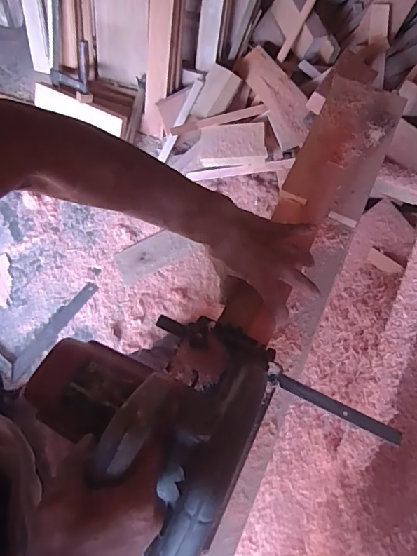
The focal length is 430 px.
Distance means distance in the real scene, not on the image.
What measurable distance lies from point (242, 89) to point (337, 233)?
0.872 metres

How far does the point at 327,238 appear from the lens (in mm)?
696

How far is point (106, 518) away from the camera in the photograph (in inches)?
12.94

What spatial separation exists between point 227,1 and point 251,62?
0.219 metres

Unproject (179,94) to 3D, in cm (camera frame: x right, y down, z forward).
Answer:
(-9.3, -61.4, 135.5)

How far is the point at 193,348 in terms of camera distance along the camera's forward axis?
545 mm

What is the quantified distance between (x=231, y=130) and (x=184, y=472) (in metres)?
1.129

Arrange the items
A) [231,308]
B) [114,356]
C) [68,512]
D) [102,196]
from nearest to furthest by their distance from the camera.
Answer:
[68,512], [102,196], [114,356], [231,308]

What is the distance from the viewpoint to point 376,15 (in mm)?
1239

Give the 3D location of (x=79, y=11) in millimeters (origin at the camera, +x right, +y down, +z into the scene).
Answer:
(-454, -944, 1427)

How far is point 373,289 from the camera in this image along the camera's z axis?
113.7 centimetres

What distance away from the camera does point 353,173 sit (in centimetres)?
70.2

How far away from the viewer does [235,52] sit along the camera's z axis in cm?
139.6

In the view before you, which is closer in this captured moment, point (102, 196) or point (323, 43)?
point (102, 196)

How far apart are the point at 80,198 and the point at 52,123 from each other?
71 mm

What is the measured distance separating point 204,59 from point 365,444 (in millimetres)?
1236

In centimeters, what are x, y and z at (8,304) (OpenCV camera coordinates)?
(-60.1, 6.8, 135.9)

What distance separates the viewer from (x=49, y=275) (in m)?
1.383

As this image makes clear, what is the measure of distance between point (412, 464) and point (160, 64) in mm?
1313

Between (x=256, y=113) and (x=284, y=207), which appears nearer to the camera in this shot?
(x=284, y=207)

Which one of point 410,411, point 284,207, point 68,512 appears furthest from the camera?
point 410,411

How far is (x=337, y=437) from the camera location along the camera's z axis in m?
1.057

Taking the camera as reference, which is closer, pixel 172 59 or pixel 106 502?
pixel 106 502
